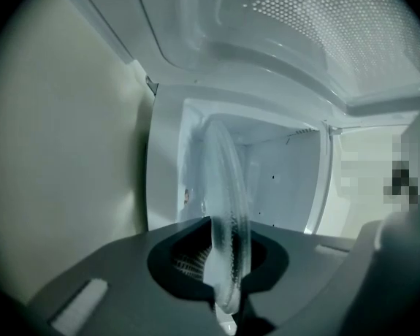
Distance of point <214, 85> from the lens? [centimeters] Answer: Close to 9.6 centimeters.
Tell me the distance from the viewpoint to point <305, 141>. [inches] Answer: 5.6 inches from the camera.
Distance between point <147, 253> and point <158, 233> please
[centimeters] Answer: approx 2.1 centimeters
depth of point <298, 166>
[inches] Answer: I'd say 6.2 inches.
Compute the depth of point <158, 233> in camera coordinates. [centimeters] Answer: I'd estimate 7.0 centimeters.
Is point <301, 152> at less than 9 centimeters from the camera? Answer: No
